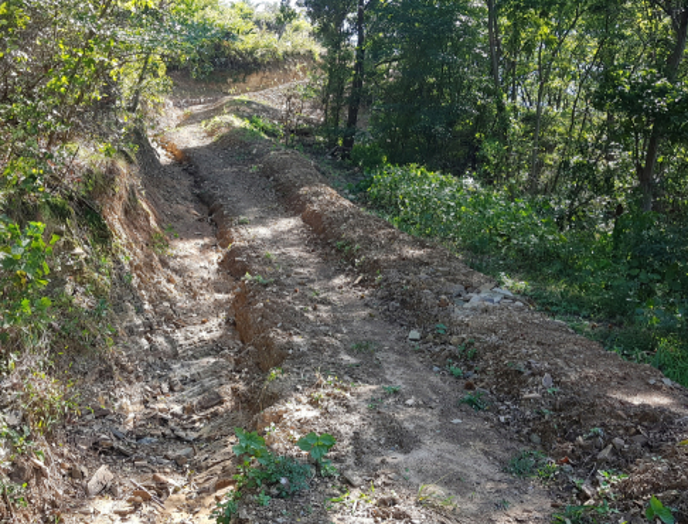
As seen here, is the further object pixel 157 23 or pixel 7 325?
pixel 157 23

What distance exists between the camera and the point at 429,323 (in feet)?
21.2

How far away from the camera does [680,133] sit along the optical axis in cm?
818

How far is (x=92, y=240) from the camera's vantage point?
604 cm

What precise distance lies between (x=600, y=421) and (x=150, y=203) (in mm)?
7710

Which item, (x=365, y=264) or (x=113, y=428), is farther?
(x=365, y=264)

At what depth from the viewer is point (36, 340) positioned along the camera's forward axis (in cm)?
400

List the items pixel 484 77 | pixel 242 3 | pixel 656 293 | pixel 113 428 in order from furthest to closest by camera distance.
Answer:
pixel 242 3
pixel 484 77
pixel 656 293
pixel 113 428

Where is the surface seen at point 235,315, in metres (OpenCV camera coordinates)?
(-1.41, 0.69, 7.00)

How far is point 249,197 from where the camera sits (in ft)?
40.1

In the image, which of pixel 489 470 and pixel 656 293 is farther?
pixel 656 293

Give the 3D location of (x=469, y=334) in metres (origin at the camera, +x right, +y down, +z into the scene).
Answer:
(1.34, 0.79, 5.97)

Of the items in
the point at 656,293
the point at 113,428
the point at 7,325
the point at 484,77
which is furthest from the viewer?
the point at 484,77

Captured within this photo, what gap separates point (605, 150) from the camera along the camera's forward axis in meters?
11.0

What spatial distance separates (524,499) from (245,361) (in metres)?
3.24

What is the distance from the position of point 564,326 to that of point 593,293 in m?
1.23

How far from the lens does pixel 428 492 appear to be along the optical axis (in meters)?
3.75

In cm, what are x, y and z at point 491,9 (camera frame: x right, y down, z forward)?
(400, -688, 1514)

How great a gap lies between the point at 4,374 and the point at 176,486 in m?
1.52

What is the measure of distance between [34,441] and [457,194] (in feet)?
28.0

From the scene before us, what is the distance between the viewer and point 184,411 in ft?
17.3

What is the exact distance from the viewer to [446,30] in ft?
48.0

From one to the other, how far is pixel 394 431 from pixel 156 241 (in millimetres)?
5173
